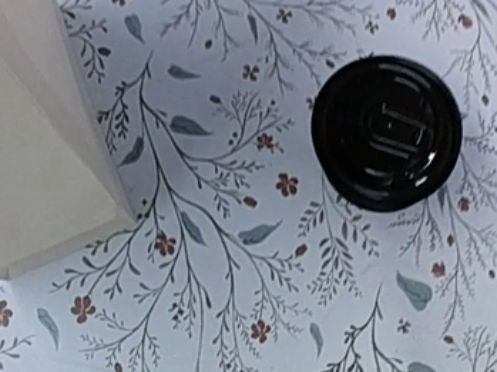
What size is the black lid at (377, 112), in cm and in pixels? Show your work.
Real size ≈ 8.8 cm
Endpoints: (353, 63), (420, 198)
Apparent size = √((420 - 353)² + (198 - 63)²) = 151 px
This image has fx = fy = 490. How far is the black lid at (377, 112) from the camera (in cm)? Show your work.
Distance = focal length × real size / apparent size = 490 × 8.8 / 151 = 28.6 cm
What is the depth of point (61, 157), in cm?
21.0
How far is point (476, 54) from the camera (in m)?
0.384
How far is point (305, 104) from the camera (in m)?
0.365
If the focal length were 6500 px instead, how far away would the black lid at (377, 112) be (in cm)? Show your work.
Distance = focal length × real size / apparent size = 6500 × 8.8 / 151 = 378.8 cm
